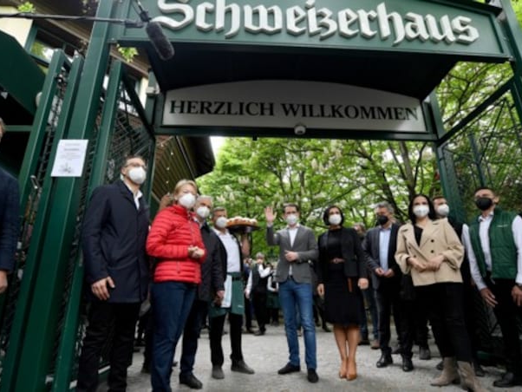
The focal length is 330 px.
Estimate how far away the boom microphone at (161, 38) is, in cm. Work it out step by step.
Opposite edges: (148, 21), (170, 58)
Actual span across the line of sight: about 33.4 cm
Span in pixels = sqrt((170 - 148)^2 + (58 - 21)^2) = 43 px
Depth = focal length * actual span / span in pixels = 330 * 33.4 / 43 = 256.3 cm
